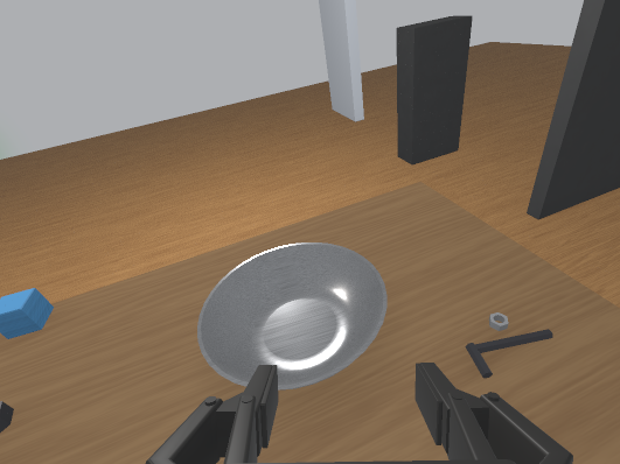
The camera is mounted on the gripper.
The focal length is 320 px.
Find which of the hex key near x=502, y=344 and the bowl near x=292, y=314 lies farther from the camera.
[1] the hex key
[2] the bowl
[2] the bowl

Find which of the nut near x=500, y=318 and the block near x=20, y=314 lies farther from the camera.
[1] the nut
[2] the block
[2] the block

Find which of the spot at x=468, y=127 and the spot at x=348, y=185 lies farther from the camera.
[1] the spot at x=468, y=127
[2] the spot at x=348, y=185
[1] the spot at x=468, y=127

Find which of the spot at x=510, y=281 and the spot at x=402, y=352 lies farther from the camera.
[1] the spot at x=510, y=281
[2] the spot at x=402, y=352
[1] the spot at x=510, y=281

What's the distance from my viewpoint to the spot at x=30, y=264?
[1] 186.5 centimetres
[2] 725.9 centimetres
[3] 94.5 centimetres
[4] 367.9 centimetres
[1] 186.5 centimetres

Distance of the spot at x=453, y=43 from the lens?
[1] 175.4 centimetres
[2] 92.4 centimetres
[1] 175.4 centimetres

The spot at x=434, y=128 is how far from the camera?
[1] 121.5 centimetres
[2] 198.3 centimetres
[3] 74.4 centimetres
[2] 198.3 centimetres

